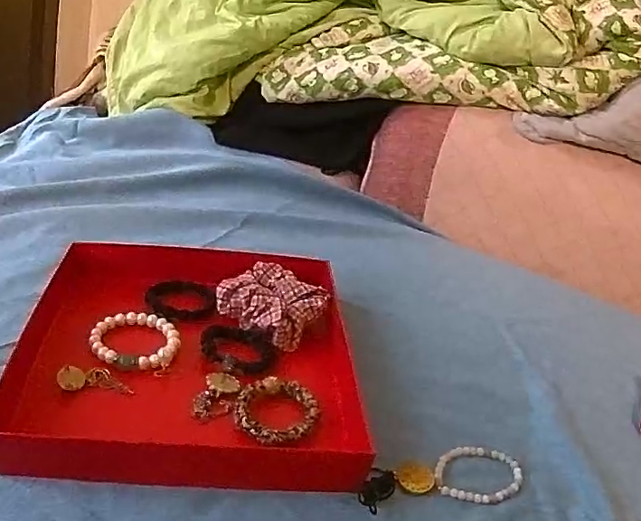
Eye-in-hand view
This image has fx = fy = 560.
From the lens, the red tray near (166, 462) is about 11.4 in away.
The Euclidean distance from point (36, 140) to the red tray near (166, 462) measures 26.6 in.
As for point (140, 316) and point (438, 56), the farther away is point (438, 56).
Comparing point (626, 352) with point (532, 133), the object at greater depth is point (532, 133).
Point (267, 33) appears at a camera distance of 31.2 in.
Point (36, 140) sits 30.4 in from the camera.
